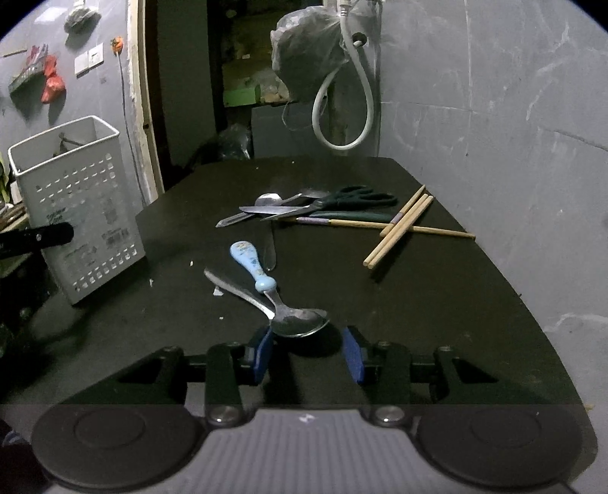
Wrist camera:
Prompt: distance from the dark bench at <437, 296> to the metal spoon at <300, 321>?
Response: Approx. 0.120 meters.

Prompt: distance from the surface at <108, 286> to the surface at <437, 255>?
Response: Approx. 0.347 meters.

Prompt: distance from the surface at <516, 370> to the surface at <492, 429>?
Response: Approx. 0.147 meters.

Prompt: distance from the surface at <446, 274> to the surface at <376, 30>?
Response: Approx. 0.811 meters.

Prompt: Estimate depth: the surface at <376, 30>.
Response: Approx. 0.611 meters.

